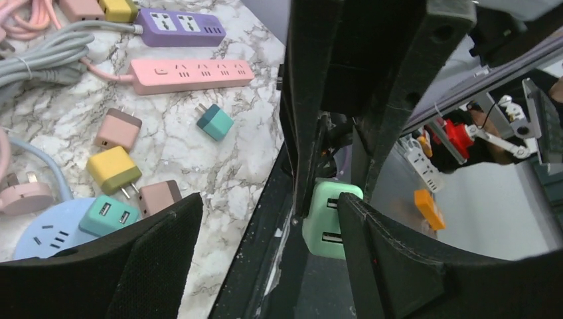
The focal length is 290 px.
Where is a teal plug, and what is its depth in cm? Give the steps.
Location: (216, 122)
Edges: (203, 130), (220, 109)
Size in the image = √((220 - 203)² + (130 - 109)²) = 27 px
Physical size ≈ 4.4 cm
Distance = focal length · physical size / size in the image = 290 · 4.4 / 27 = 47.3 cm
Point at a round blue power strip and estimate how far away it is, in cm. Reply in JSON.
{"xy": [52, 235], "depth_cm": 26.3}
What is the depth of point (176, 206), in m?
0.12
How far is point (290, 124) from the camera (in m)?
0.20
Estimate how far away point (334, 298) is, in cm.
49.6
